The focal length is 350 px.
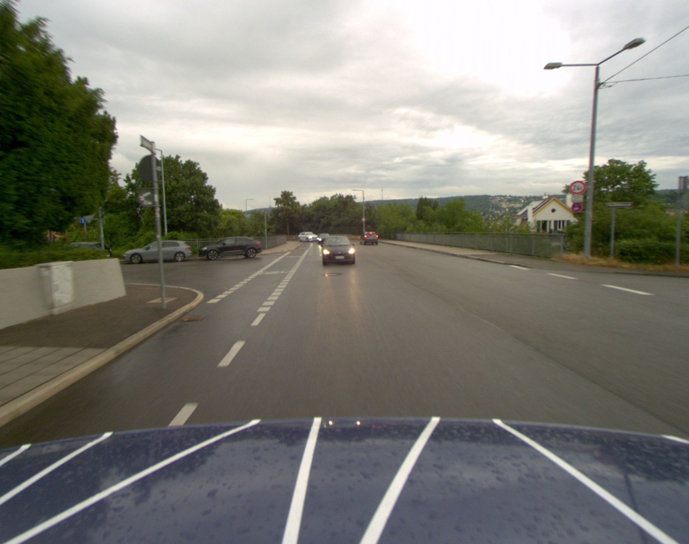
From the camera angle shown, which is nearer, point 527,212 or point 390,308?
point 390,308

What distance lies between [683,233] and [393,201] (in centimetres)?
6177

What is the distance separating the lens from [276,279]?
1369 centimetres

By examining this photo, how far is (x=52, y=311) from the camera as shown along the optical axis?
635 cm

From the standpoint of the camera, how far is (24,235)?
7397mm

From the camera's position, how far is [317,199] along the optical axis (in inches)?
3078

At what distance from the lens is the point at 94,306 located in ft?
25.3

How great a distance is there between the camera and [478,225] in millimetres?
46525

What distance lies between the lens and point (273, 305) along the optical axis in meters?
8.82

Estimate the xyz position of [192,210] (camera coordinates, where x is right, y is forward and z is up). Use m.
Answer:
(-12.97, 28.25, 5.21)

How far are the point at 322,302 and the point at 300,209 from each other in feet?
220

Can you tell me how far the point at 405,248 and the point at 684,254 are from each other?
1877 cm

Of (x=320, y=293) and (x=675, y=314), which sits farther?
(x=320, y=293)

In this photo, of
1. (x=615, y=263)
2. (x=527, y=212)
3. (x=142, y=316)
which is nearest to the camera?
(x=142, y=316)

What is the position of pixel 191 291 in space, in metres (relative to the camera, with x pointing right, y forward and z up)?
(-5.23, 11.55, -0.65)

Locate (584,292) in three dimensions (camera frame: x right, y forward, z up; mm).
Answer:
(6320, 9935, -491)

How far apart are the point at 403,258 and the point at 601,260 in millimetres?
9229

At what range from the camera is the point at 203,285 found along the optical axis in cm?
1283

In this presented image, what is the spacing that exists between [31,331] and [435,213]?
48072 millimetres

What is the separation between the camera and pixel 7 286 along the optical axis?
5572 mm

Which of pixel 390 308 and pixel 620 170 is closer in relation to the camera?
pixel 390 308

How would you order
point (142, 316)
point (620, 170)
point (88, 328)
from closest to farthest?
point (88, 328) < point (142, 316) < point (620, 170)

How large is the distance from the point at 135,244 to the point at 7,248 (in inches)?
838
